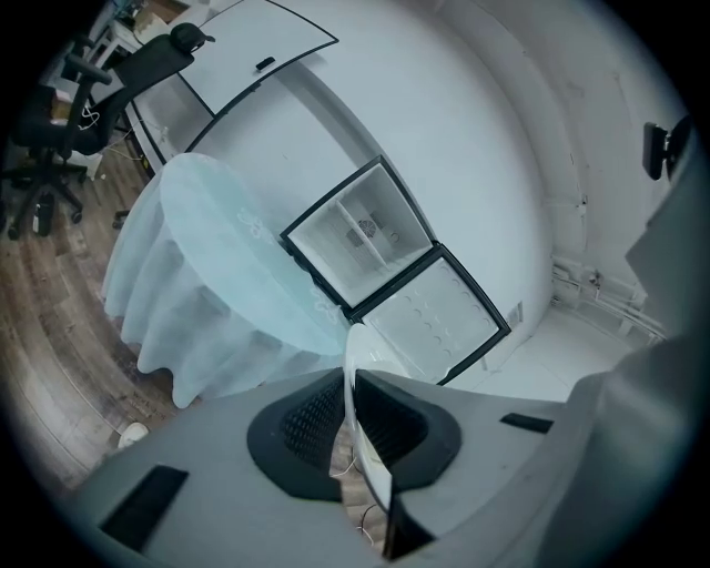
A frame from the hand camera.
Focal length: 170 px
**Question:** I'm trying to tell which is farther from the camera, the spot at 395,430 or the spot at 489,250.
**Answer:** the spot at 489,250

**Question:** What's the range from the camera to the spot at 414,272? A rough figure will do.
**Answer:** 59 centimeters

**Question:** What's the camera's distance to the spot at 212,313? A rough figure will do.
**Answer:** 22 centimeters

